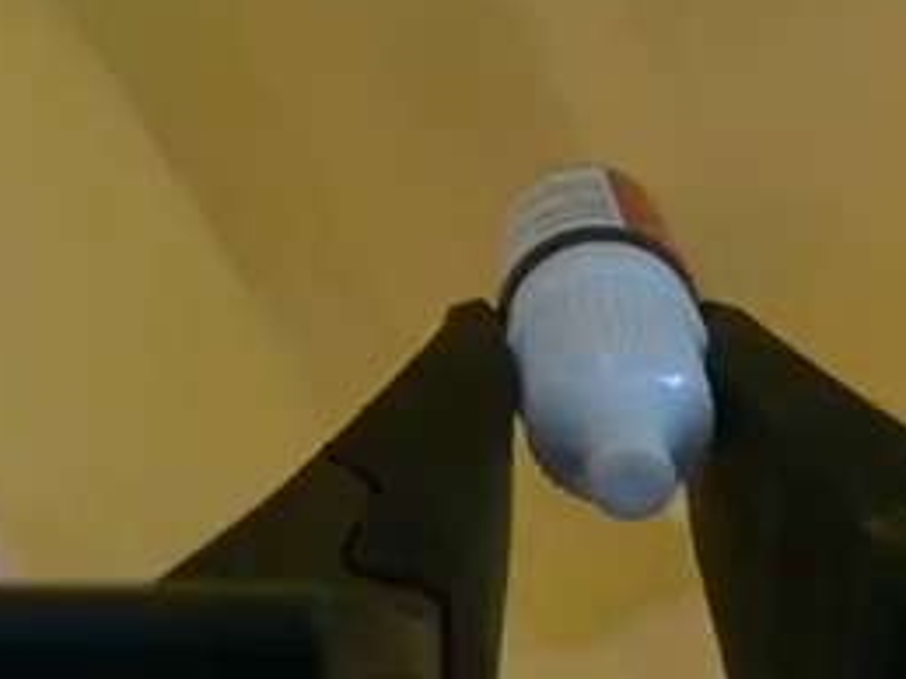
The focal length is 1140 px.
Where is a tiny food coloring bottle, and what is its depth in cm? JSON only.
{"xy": [606, 327], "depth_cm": 9.1}
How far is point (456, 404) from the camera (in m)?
0.084
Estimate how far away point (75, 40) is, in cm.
13.7
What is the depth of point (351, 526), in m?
0.065
